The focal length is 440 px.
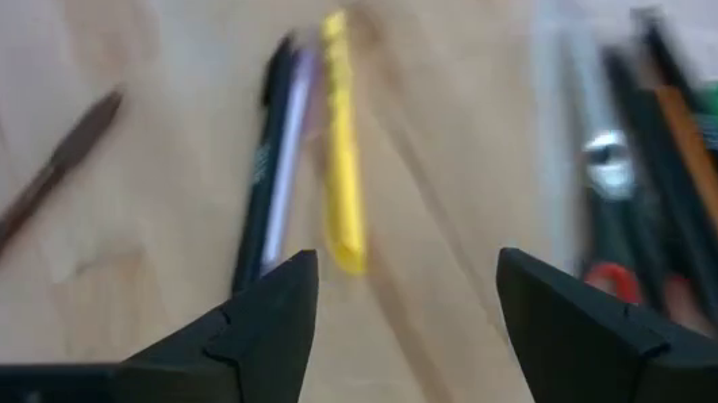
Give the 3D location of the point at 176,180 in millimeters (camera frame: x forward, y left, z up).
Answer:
(216, 88, 10)

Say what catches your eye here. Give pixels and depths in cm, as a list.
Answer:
- box [678,146]: 20.4 cm
- pens [291,144]: 21.4 cm
- red-handled scissors [610,279]: 19.2 cm

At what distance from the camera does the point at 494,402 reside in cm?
18.9

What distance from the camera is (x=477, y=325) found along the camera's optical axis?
197 millimetres

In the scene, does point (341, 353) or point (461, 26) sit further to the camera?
point (461, 26)

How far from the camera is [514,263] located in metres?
0.097

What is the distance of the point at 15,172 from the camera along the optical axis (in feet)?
0.713

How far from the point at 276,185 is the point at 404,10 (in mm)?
120

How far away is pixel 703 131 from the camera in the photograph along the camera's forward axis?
0.205 m

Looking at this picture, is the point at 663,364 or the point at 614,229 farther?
the point at 614,229

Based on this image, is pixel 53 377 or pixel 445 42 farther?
pixel 445 42

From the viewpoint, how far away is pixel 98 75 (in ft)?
0.756

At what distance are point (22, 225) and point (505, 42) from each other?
0.843 feet

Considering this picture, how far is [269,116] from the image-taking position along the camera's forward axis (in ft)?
0.716

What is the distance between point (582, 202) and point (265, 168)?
154 mm

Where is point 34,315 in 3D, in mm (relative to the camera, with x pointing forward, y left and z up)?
(200, 145, -51)

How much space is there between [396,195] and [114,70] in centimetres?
16.0

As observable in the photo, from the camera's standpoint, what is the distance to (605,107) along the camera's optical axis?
0.730 ft
